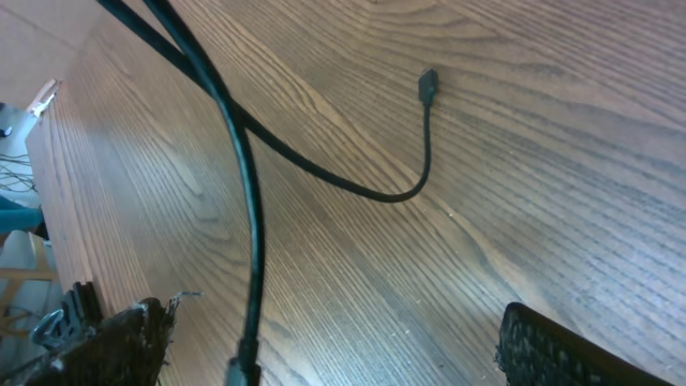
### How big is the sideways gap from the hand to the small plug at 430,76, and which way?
Just about 7.1 centimeters right.

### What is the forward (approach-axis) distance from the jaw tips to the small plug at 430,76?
Close to 21.9 centimeters.

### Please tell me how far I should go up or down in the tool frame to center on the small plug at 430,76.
Go 3.9 centimeters up.

